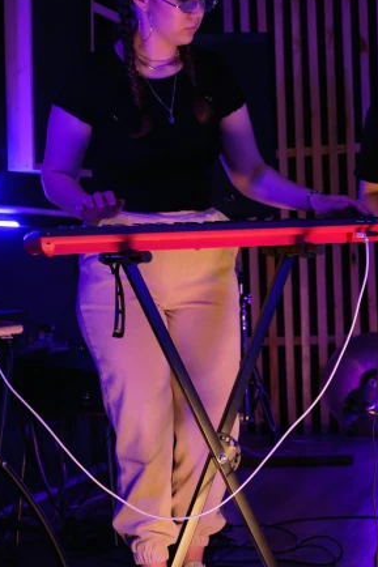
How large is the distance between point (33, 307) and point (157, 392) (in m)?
2.45

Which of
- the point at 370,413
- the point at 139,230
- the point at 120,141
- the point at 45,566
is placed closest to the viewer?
the point at 139,230

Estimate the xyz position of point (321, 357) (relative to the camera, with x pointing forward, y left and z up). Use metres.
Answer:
(7.25, -0.85, -0.48)

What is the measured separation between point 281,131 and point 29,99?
260 cm

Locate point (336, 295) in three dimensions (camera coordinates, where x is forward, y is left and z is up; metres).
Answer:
(7.25, -0.95, -0.08)

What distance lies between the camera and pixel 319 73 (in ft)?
23.9

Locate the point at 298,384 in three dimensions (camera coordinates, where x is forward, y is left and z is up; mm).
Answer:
(7382, -724, -668)

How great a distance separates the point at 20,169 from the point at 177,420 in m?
2.15

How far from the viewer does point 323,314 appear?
723 centimetres

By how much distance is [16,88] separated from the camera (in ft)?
16.5

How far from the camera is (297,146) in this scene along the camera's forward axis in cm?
721

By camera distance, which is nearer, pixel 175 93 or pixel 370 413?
pixel 175 93

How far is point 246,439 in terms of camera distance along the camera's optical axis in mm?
6934

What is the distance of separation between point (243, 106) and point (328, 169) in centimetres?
409

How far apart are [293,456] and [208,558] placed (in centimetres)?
213

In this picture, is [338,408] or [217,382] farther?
[338,408]

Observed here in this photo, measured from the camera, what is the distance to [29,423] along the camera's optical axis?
16.3 feet

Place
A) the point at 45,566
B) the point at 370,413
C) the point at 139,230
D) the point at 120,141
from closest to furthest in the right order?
the point at 139,230 < the point at 120,141 < the point at 45,566 < the point at 370,413

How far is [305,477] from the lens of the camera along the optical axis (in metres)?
5.59

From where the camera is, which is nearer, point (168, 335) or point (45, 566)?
point (168, 335)

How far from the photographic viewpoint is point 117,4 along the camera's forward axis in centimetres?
317

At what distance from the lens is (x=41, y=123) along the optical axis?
17.0 feet

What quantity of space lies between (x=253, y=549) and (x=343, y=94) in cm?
385
